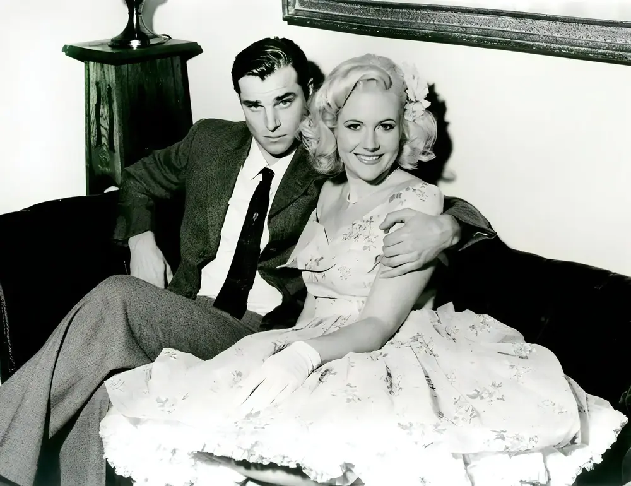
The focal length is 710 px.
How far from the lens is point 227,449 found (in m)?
1.24

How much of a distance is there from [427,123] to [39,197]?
1735 millimetres

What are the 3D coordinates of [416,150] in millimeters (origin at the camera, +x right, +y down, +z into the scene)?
(234, -215, 1648)

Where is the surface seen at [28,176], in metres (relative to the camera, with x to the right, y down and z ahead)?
(-1.08, -0.25, 2.68)

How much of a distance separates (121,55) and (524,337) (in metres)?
1.57

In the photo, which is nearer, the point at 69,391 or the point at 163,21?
the point at 69,391

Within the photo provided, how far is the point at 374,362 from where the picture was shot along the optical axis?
1.41 metres

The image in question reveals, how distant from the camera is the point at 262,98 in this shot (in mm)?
1848

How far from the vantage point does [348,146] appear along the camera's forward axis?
5.30 ft

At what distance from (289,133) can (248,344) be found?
0.66m

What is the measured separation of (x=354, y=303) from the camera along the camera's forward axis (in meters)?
1.62

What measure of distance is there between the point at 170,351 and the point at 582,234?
3.34 ft

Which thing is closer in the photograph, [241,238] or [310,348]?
[310,348]

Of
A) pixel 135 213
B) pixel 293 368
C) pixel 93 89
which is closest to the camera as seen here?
pixel 293 368

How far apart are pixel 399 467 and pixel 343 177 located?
80cm

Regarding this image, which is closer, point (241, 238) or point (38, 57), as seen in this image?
point (241, 238)

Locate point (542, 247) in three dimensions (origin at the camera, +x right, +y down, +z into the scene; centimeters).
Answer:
(58, 1, 183)

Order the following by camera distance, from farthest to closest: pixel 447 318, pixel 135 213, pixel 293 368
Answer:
pixel 135 213 → pixel 447 318 → pixel 293 368

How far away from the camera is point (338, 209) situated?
172 centimetres

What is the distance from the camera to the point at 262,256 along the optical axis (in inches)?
73.6

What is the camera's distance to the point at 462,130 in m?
1.90

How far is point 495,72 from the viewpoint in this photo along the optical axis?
1.80 m

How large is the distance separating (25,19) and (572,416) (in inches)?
87.9
